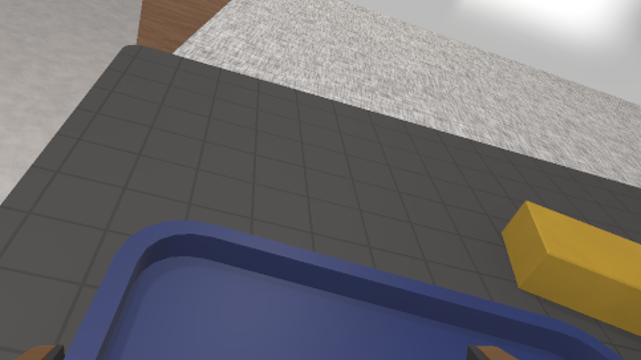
**Question:** Relative to the claw's center line in the wrist camera, how far up or down is the spot at (398,182) in meters? Count up as positive.
**Answer:** +0.013

**Question:** How far must the arm move sideways so the gripper is aligned with the box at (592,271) in meters? Count left as positive.
**Answer:** -0.151

**Question:** What direction, left or right, puts the gripper in line with the spot at (398,182)?
**Answer:** right

**Question:** Does the hand's line of travel pass the spot at (343,214) at a distance of 0.051 meters or less? Yes or no?
**Answer:** Yes

**Question:** what is distance of the box to the camera
I need it in meters.
**Answer:** 0.221

**Question:** left or right to line up w/ the spot at (308,165)?
**Answer:** right

**Question:** Would the hand remain short of the spot at (398,182) following a 0.099 meters forward move along its axis? Yes or no?
**Answer:** Yes

